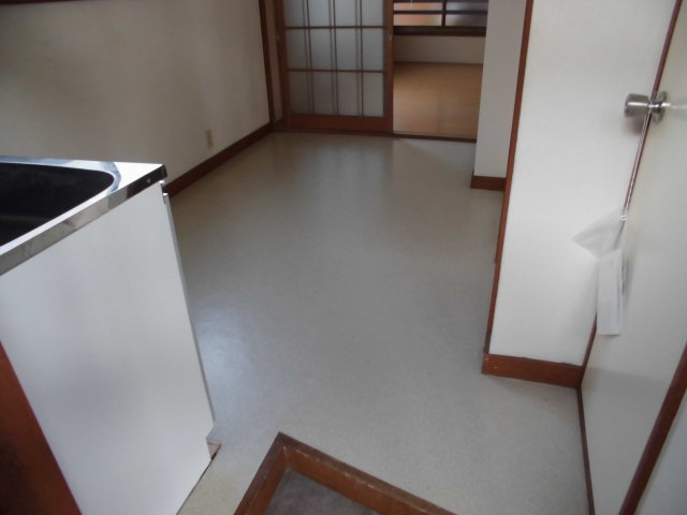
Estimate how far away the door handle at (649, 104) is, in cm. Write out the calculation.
Endpoints: (623, 108), (669, 105)
Physical span: about 9.3 cm
Span in pixels = sqrt((669 - 623)^2 + (108 - 105)^2) = 46 px
Focal length: about 520 px
Distance = focal length * physical span / span in pixels = 520 * 9.3 / 46 = 105.1 cm
